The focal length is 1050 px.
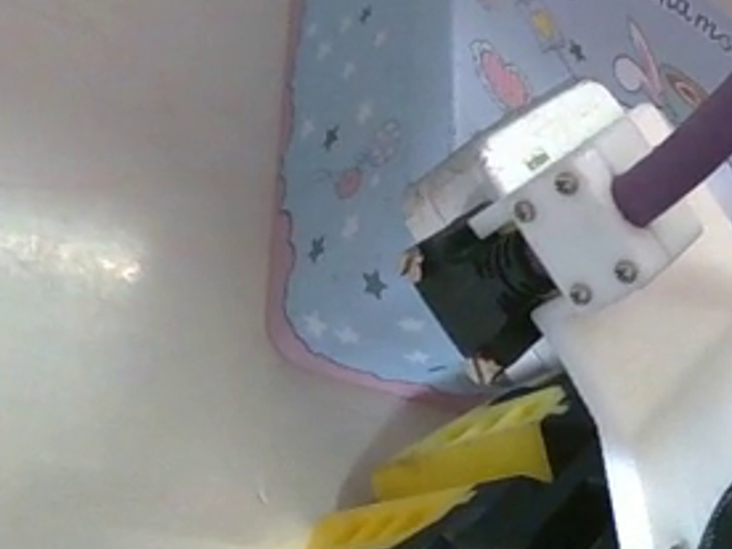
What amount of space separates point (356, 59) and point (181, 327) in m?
0.08

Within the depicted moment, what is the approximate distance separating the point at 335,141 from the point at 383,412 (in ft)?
0.23

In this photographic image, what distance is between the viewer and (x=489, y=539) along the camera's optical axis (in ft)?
0.58

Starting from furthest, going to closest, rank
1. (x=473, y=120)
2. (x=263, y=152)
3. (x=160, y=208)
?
(x=263, y=152)
(x=160, y=208)
(x=473, y=120)

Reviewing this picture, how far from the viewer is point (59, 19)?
26.2 centimetres

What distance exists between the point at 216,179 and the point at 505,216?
13.2cm

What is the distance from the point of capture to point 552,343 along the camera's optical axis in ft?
0.51

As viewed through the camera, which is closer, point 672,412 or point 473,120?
point 672,412

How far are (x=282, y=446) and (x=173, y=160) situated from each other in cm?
7.5

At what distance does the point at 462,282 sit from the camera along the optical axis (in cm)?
16.4

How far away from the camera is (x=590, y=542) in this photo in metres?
0.18

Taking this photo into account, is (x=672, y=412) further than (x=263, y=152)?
No

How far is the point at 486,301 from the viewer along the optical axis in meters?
0.16

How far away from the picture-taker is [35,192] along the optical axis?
0.24 meters

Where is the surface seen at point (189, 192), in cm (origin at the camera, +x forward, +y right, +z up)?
(26.6, -4.2, 2.0)

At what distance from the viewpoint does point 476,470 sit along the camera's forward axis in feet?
0.75

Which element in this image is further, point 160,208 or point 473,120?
point 160,208

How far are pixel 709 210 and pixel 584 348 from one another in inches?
1.45

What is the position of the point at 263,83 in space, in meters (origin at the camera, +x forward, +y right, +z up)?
(0.293, -0.027, 0.052)

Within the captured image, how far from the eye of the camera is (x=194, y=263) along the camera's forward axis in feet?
0.85

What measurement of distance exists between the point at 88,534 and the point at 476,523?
8.4 cm

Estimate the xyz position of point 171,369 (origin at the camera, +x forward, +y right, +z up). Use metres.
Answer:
(0.245, -0.043, -0.022)

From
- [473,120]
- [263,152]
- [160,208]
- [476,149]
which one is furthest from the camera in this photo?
[263,152]
